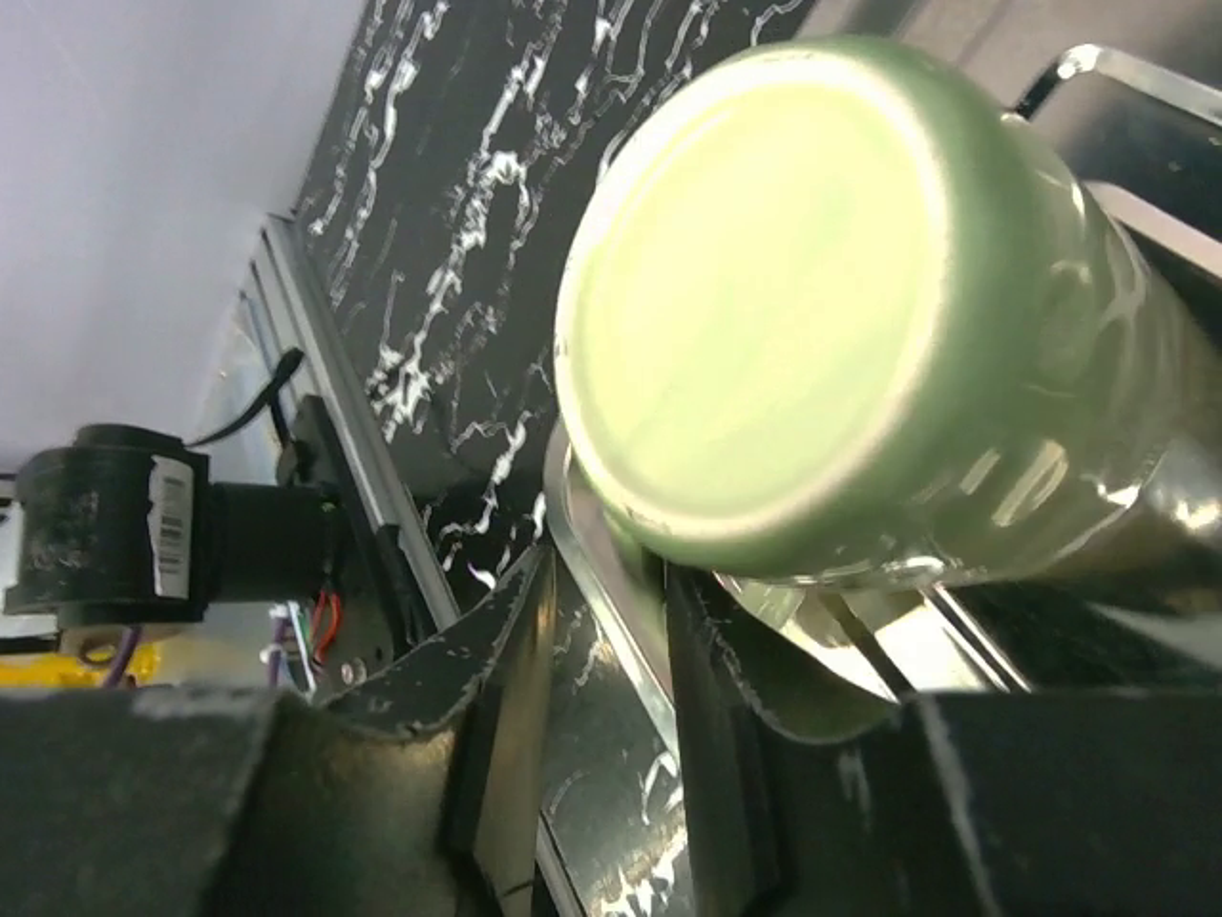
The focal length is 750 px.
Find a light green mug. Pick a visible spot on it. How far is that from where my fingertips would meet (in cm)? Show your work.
Where the fingertips would meet: at (609, 564), depth ≈ 14.9 cm
Light green mug: at (867, 352), depth ≈ 9.1 cm
Ahead = object depth − fingertip depth = 9.1 − 14.9 = -5.8 cm
Right of the fingertips ≈ 3.2 cm
Down from the fingertips ≈ -3.3 cm
Straight-line distance = √(ahead² + right² + down²) = √((-5.8)² + 3.2² + (-3.3)²) = 7.4 cm
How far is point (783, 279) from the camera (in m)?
0.102
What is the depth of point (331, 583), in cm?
38.7
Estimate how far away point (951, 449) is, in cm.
9.0
